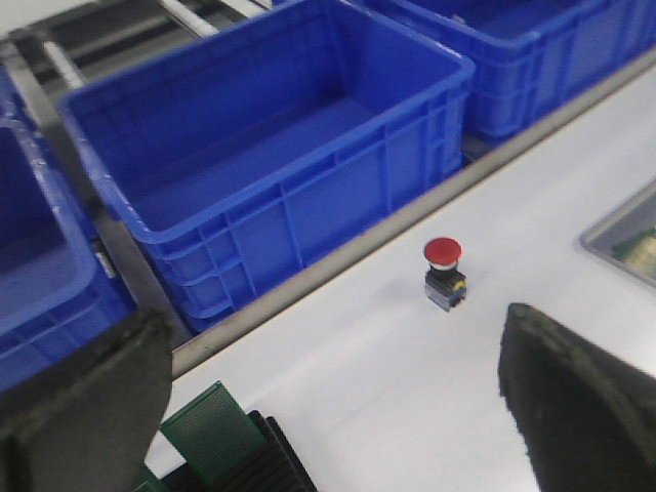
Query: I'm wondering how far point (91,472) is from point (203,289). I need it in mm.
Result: about 459 mm
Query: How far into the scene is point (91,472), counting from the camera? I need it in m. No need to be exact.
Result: about 0.08 m
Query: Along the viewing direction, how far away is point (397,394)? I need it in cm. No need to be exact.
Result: about 49 cm
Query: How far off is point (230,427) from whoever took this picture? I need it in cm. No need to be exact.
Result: about 42 cm
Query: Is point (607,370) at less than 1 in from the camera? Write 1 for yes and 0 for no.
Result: 0
